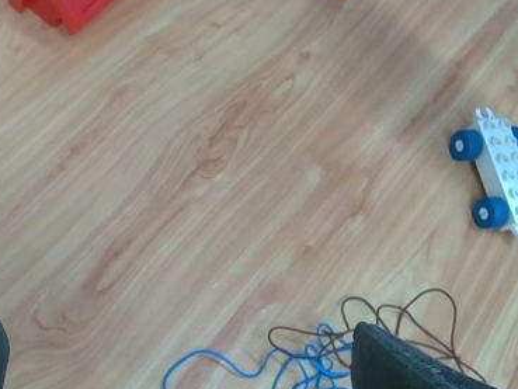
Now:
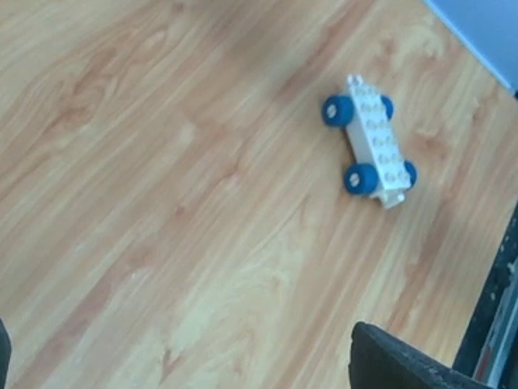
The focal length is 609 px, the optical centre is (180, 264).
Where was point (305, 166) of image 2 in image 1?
[431, 201]
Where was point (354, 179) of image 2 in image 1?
[483, 212]
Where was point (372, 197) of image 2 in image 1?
[503, 230]
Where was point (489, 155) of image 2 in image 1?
out of view
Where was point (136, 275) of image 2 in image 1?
[266, 311]
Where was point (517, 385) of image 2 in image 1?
out of view
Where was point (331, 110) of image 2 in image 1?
[459, 144]
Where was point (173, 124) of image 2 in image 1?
[300, 168]
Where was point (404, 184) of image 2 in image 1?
out of view
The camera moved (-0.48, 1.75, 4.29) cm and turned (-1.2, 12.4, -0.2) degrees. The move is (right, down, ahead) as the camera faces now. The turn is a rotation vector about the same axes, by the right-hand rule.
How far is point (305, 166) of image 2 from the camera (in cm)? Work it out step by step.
Match in image 1: (431, 201)
Lens distortion: small
Corrected for the turn = (431, 201) rotated by (1.2, -12.4, 0.2) degrees = (288, 193)
Parallax in y = 193 - 166 = 27 px
Pixels from centre = 193 - 264 = -71 px
Depth = (focal length · move down - pixels from centre · move ahead) / parallax = (609 · 1.75 - (-71) · 4.29) / 27 = (1065.75 - (-304.59)) / 27 = 1370.34 / 27 = 50.8 cm
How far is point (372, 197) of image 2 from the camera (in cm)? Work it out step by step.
Match in image 1: (503, 230)
Lens distortion: small
Corrected for the turn = (503, 230) rotated by (1.2, -12.4, 0.2) degrees = (350, 221)
Parallax in y = 221 - 197 = 24 px
Pixels from centre = 221 - 264 = -43 px
Depth = (focal length · move down - pixels from centre · move ahead) / parallax = (609 · 1.75 - (-43) · 4.29) / 24 = (1065.75 - (-184.47)) / 24 = 1250.22 / 24 = 52.1 cm
